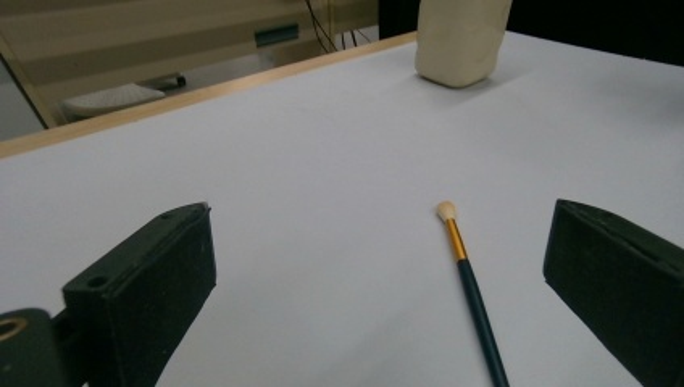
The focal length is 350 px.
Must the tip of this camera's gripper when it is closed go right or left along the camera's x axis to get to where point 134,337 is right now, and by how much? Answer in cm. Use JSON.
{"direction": "left", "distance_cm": 4.7}

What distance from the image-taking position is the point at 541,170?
0.286 m

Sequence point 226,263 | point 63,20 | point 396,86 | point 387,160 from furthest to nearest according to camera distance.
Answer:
point 63,20 > point 396,86 > point 387,160 > point 226,263

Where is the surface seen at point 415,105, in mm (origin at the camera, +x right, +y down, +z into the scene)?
(80, -97, 386)

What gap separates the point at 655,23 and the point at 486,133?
0.792m

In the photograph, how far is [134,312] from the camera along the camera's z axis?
0.062 meters

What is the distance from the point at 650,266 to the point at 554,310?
0.142 m

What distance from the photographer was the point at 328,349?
0.173 meters

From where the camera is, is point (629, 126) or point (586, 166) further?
point (629, 126)

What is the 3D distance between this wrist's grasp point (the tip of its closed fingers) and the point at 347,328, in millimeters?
92

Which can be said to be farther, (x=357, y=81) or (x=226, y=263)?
(x=357, y=81)

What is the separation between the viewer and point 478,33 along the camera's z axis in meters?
0.374

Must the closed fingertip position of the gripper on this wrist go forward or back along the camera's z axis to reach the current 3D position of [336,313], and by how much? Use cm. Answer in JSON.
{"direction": "forward", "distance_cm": 7.5}

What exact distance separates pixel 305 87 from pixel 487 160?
240 millimetres

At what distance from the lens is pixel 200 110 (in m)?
0.391

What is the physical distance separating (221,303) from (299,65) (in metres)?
0.412

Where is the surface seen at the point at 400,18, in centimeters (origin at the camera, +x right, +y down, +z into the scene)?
(23.9, -71.9, 143.0)

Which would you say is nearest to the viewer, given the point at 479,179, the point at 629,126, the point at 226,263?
the point at 226,263

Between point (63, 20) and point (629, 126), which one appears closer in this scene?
point (629, 126)

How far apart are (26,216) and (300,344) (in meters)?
0.234

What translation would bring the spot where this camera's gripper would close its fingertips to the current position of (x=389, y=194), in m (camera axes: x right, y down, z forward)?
(0.026, -0.007, 0.153)

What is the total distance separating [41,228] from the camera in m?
0.245

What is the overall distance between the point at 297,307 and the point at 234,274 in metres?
0.046

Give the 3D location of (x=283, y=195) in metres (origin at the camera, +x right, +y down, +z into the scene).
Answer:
(-0.045, 0.002, 0.268)

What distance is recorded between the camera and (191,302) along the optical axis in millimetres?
81

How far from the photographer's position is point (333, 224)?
242 mm

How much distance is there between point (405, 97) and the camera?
404mm
